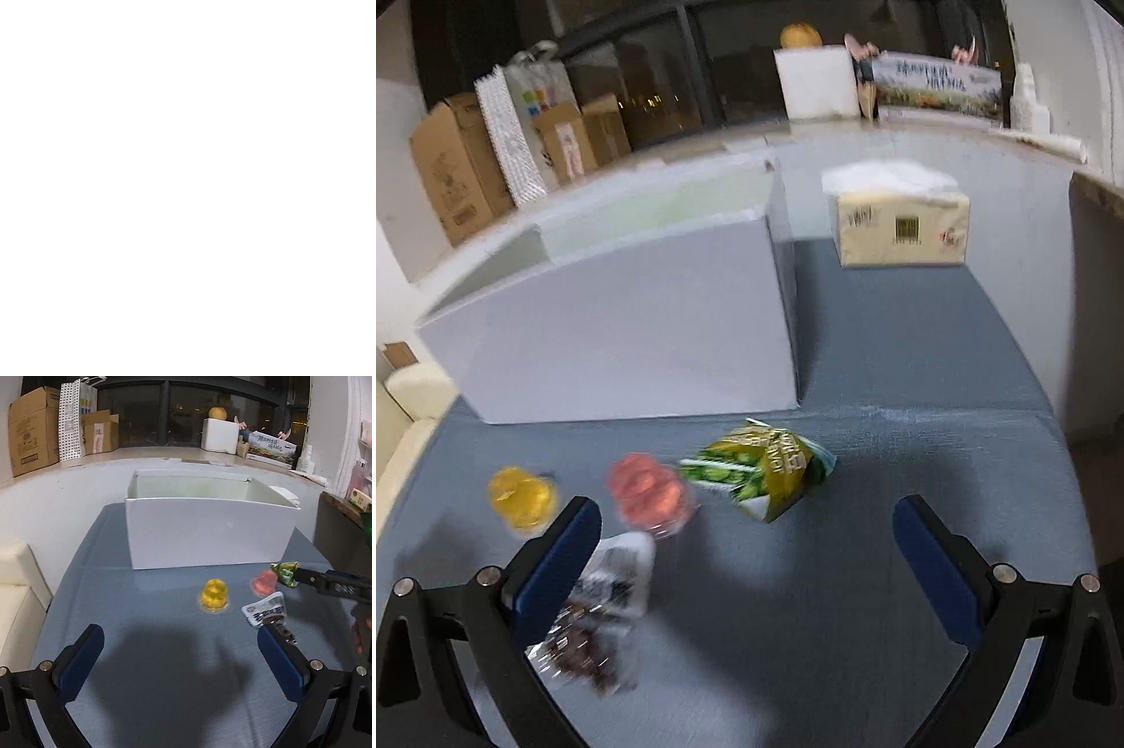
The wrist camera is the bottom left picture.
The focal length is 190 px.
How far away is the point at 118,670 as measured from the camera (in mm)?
167

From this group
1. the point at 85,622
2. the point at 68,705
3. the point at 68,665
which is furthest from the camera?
the point at 85,622

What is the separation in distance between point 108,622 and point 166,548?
0.135m

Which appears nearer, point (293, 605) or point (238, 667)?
point (238, 667)

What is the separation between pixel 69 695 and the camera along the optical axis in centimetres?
5.4

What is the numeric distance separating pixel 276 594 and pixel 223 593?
0.281 ft

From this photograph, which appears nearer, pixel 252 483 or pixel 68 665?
pixel 68 665

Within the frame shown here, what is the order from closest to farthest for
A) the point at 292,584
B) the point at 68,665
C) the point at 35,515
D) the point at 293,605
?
the point at 68,665, the point at 293,605, the point at 292,584, the point at 35,515

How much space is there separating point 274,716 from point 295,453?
1.115 m

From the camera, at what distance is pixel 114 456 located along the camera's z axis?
54.9 cm

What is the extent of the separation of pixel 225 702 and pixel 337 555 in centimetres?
118.3

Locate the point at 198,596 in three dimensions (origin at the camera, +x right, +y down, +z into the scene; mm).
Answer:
(17, 48, 262)

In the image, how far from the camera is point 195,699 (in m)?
0.152

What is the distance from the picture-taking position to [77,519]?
55.3cm

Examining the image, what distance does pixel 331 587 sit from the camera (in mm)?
158

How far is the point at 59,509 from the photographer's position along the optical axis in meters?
0.513

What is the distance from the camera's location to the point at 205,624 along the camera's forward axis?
0.226m

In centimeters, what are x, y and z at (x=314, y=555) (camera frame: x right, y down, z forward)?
(31.7, -1.8, 38.4)

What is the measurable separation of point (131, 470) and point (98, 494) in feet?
0.418

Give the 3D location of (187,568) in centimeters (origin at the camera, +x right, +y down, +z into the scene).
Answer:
(0.3, 1.0, 30.8)

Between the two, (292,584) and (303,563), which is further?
(303,563)

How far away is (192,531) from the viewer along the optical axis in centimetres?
26.6

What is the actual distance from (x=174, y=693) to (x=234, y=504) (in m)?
0.245
